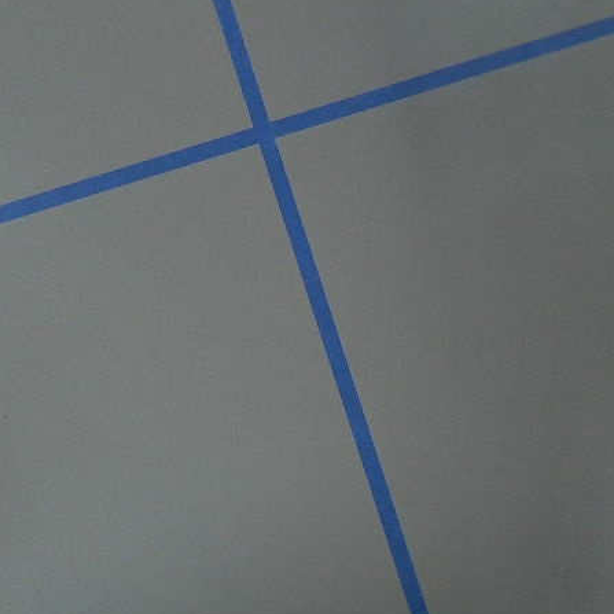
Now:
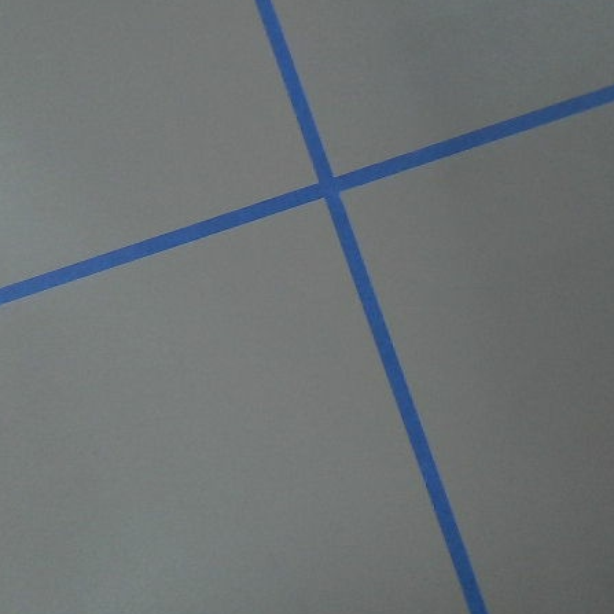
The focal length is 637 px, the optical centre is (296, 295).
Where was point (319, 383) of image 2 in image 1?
[250, 342]
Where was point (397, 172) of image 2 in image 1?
[337, 118]
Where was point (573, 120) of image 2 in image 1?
[524, 67]
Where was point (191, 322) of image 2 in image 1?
[113, 275]
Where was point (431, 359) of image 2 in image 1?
[369, 318]
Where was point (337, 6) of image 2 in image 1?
out of view
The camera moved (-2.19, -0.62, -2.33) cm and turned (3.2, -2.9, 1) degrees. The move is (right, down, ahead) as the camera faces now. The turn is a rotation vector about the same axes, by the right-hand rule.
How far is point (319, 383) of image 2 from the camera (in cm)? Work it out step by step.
Match in image 1: (250, 342)
Lens distortion: small
Corrected for the turn = (250, 342) rotated by (-3.2, 2.9, -1) degrees = (283, 378)
Parallax in x = 283 - 319 = -36 px
Pixels from centre = 283 - 296 = -13 px
Depth = (focal length * move right - pixels from centre * move ahead) / parallax = (637 * (-2.19) - (-13) * (-2.33)) / (-36) = (-1395.03 - 30.29) / (-36) = -1425.32 / (-36) = 39.6 cm
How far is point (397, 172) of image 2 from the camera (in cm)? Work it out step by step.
Match in image 1: (337, 118)
Lens distortion: small
Corrected for the turn = (337, 118) rotated by (-3.2, 2.9, -1) degrees = (366, 154)
Parallax in x = 366 - 397 = -31 px
Pixels from centre = 366 - 296 = 70 px
Depth = (focal length * move right - pixels from centre * move ahead) / parallax = (637 * (-2.19) - 70 * (-2.33)) / (-31) = (-1395.03 - (-163.1)) / (-31) = -1231.93 / (-31) = 39.7 cm
